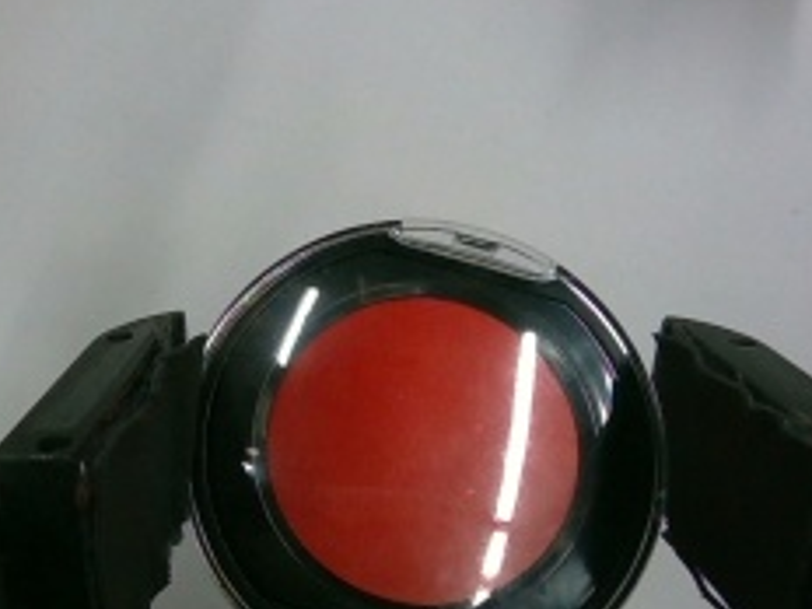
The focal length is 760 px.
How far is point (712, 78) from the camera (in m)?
0.232
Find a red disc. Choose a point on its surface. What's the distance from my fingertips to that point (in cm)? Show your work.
Where the fingertips would meet: pixel (414, 393), depth ≈ 11.4 cm
Red disc: pixel (418, 421), depth ≈ 8.7 cm
Ahead = object depth − fingertip depth = 8.7 − 11.4 = -2.7 cm
Right of the fingertips ≈ -0.2 cm
Down from the fingertips ≈ 0.1 cm
Straight-line distance = √(ahead² + right² + down²) = √((-2.7)² + (-0.2)² + 0.1²) = 2.7 cm
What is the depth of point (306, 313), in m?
0.092
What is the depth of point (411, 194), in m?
0.216
